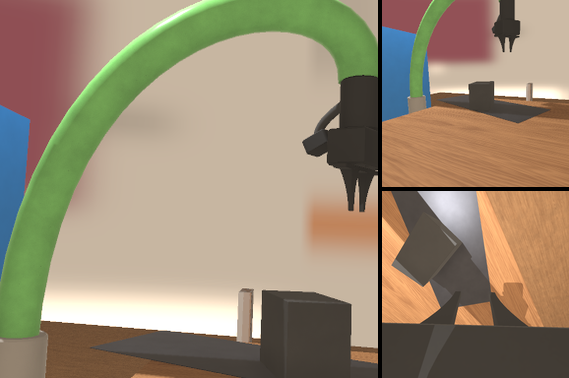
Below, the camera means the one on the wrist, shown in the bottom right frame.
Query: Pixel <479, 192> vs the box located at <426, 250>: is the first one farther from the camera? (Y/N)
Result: Y
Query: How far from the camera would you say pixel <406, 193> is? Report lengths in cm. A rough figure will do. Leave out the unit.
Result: 24
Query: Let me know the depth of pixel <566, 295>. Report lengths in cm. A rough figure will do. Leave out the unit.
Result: 127
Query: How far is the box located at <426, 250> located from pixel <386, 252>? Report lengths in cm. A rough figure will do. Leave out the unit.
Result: 19
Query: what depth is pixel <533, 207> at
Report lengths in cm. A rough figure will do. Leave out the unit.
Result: 88
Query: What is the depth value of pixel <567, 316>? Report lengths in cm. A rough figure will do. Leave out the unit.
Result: 141
